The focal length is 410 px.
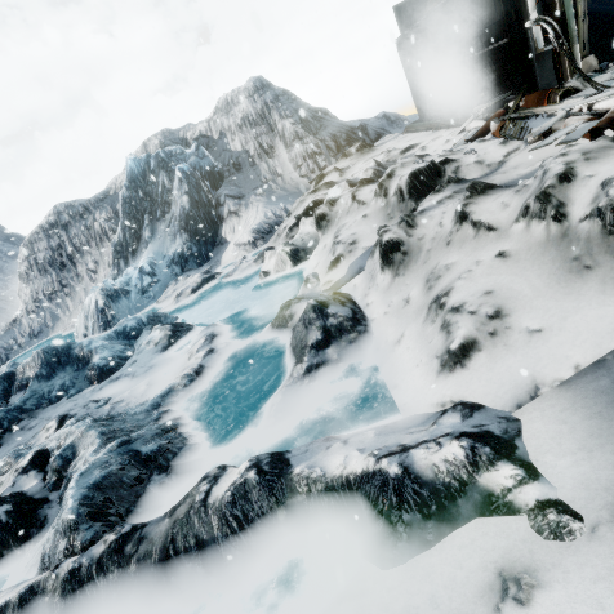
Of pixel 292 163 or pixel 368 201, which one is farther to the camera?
pixel 292 163

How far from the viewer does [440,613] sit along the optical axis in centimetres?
233

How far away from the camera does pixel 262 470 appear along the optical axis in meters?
3.96

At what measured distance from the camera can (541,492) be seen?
2.50 m

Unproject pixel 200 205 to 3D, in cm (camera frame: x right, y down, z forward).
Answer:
(-453, -428, 1884)

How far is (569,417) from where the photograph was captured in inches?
114

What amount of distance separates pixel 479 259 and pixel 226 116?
19.8 m

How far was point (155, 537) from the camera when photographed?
162 inches

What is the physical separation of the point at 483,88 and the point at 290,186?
358 inches

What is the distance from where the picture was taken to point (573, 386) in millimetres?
3120

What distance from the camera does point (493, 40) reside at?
32.5ft

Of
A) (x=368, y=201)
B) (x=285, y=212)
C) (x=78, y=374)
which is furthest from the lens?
(x=285, y=212)

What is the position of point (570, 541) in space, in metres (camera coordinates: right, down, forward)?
(1.54, 1.36, 2.17)

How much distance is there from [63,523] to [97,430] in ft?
6.32

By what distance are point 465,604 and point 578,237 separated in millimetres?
3427

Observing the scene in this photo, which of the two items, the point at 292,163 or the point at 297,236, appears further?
the point at 292,163

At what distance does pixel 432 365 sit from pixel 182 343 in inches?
280

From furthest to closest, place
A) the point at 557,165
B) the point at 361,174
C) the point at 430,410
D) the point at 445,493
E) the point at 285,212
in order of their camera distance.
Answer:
the point at 285,212
the point at 361,174
the point at 557,165
the point at 430,410
the point at 445,493

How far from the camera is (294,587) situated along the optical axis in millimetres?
3238

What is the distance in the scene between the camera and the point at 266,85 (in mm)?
20641

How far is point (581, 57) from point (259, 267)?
29.6 feet

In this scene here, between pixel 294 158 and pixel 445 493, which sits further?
pixel 294 158

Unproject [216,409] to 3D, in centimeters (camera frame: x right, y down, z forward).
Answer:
(-146, 169, 671)
